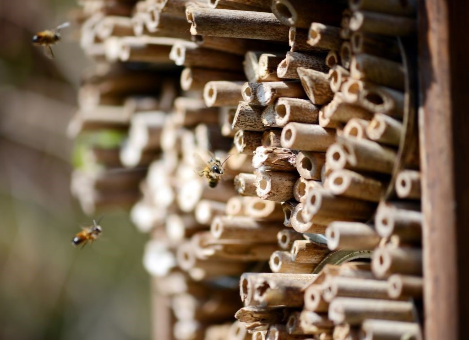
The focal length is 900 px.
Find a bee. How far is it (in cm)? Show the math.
Position in the image: (49, 38)
Endpoints: (37, 45), (69, 22)
Size in the image = √((69 − 37)² + (45 − 22)²) = 39 px
True size ≈ 1.2 cm
Depth = focal length × true size ÷ size in the image = 900 × 1.2 ÷ 39 = 27.7 cm
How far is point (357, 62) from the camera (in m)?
0.181
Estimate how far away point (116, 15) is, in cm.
27.2
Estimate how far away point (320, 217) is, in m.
0.185
